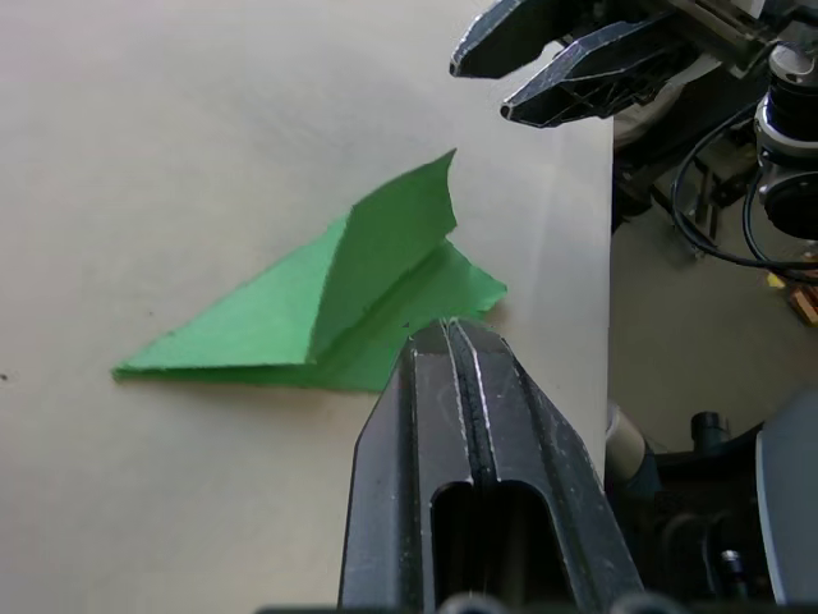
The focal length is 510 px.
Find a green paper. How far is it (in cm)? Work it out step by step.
Position in the image: (348, 314)
Endpoints: (282, 261), (369, 389)
Apparent size = √((369 - 282)² + (389 - 261)²) = 155 px
Real size ≈ 5.3 cm
Distance from the camera = focal length × real size / apparent size = 510 × 5.3 / 155 = 17.4 cm
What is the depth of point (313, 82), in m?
0.238
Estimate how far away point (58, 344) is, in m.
0.126
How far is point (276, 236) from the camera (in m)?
0.177
